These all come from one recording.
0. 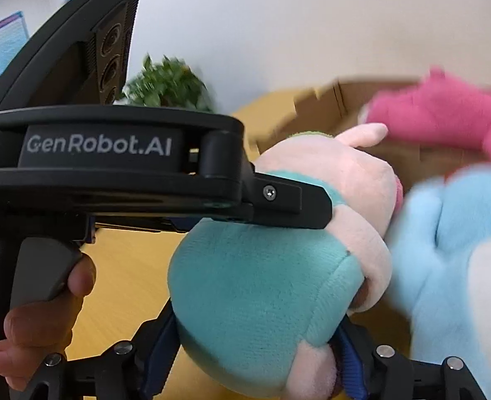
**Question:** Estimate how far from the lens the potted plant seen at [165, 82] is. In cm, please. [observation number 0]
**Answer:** 99.0

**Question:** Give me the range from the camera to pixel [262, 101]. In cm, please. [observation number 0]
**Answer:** 86.5

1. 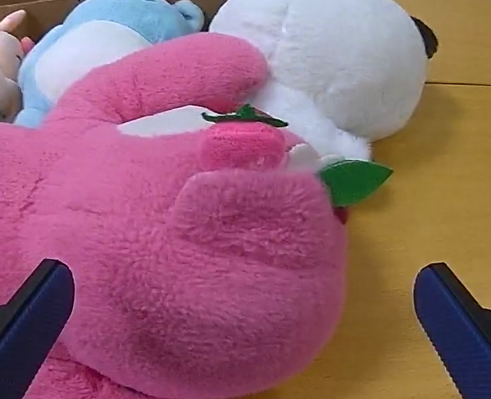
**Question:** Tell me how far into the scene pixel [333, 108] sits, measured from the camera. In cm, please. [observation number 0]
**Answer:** 42.4

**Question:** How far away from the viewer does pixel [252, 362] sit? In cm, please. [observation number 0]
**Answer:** 8.2

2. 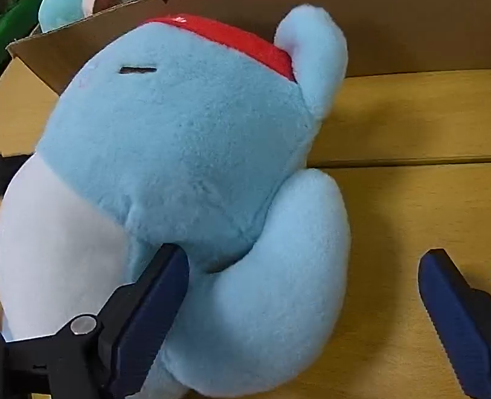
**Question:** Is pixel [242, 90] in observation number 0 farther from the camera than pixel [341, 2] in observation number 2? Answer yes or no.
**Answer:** Yes

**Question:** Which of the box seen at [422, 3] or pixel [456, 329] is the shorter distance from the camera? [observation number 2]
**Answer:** pixel [456, 329]

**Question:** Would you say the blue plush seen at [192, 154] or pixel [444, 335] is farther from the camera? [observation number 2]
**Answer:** blue plush seen at [192, 154]

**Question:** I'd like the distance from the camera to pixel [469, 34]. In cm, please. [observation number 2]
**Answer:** 13.0

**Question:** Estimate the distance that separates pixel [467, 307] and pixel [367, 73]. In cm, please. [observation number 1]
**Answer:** 17.6

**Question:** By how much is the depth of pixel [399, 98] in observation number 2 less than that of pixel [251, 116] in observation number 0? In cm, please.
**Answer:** 55.8

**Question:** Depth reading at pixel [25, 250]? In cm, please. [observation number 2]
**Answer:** 10.9

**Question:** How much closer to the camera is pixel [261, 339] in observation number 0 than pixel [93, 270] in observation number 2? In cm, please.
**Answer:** 2.6

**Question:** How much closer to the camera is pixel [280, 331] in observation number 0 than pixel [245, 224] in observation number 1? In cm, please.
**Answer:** 5.0

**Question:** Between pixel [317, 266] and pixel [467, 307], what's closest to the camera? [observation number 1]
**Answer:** pixel [467, 307]

